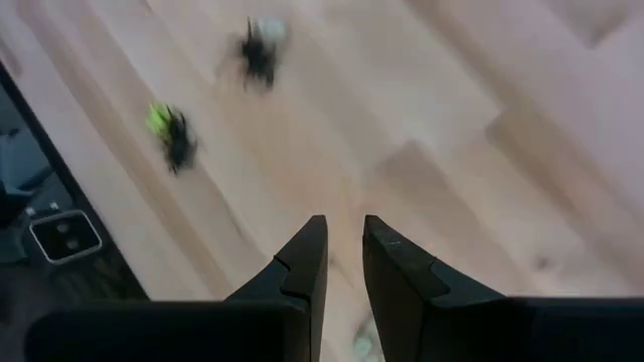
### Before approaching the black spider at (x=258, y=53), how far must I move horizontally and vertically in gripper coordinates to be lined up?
It's 2.0 in left and 2.2 in up.

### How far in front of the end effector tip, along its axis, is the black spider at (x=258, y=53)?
Around 5.2 in forward.

